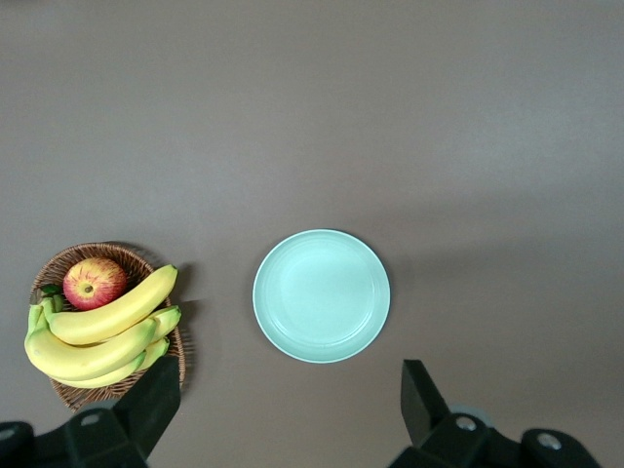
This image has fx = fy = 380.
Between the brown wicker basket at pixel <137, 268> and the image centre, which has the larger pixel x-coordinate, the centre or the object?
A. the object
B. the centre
B.
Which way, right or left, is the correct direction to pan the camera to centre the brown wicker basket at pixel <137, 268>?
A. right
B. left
B.
